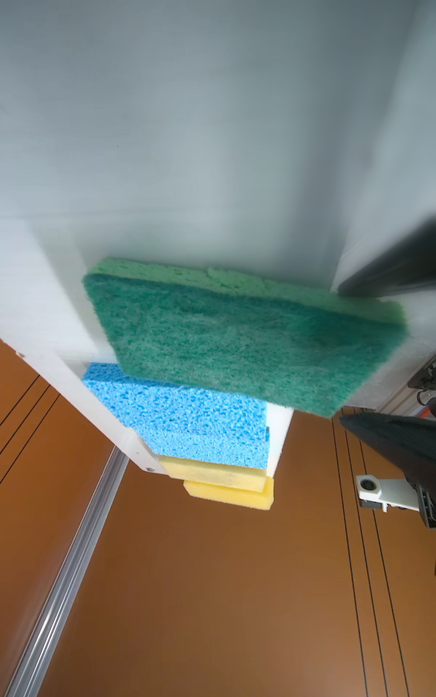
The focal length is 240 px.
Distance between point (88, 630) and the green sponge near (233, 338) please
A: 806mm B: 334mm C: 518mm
A
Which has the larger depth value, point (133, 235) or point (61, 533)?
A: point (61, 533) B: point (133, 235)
A
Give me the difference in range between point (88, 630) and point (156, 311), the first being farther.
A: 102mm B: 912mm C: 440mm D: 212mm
C
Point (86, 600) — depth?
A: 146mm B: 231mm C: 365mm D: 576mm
D
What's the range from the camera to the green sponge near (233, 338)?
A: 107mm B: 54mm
A
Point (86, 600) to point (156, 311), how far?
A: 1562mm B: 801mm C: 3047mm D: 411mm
B
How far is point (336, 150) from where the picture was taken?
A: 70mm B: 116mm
A
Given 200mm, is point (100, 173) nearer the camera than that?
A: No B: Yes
B
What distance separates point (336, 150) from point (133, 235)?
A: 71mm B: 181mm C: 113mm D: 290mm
A
